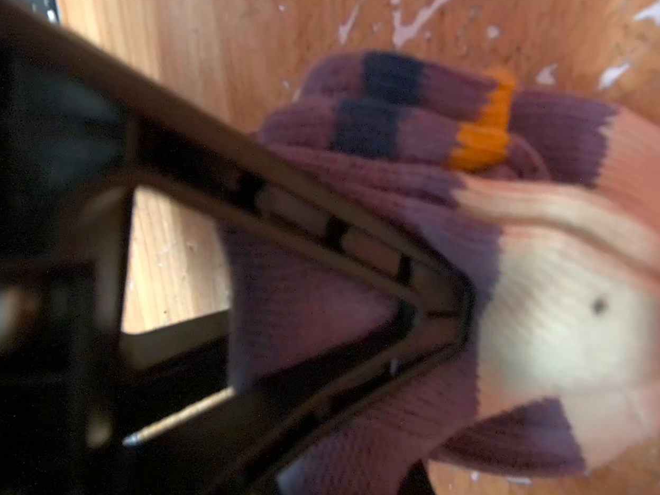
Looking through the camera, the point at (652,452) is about 8.7 cm away.
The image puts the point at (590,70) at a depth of 7.0 cm.
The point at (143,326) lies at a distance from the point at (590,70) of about 15.9 cm.
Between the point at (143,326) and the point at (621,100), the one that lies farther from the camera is the point at (143,326).
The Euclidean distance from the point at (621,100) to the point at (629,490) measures 8.9 cm.
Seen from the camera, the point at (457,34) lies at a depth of 7.8 cm.
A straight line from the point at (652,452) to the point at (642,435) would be 1.5 cm long.
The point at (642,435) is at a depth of 7.9 cm.
